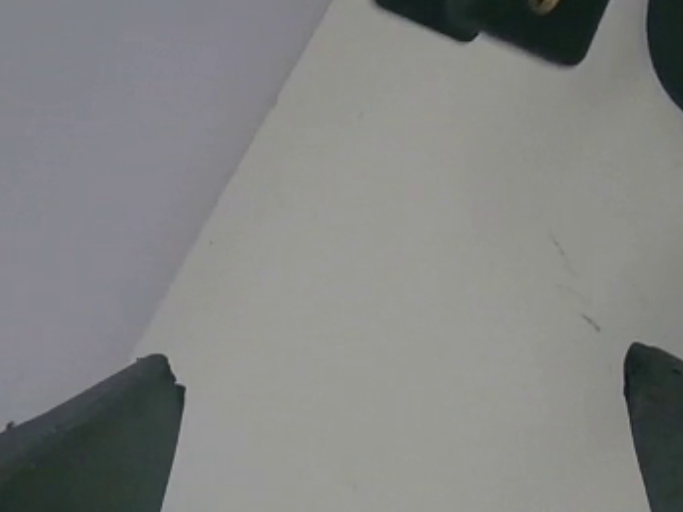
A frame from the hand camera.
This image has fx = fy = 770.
[request] Quick sanity check: the spot at pixel (434, 323) more than 1 meter out from the camera? (Y/N)
[reply] N
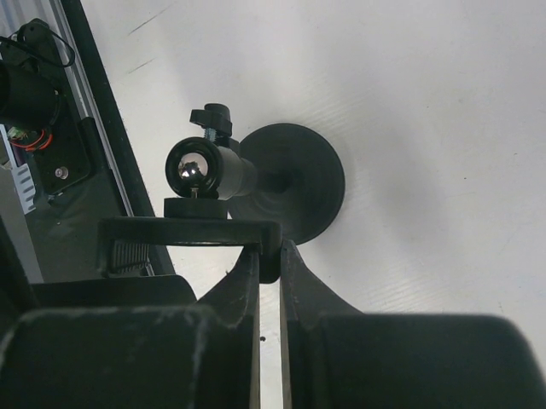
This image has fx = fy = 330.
[request] Quick sanity check: the spot at pixel (518, 86) more than 0.2 meters out from the camera? (Y/N)
[reply] Y
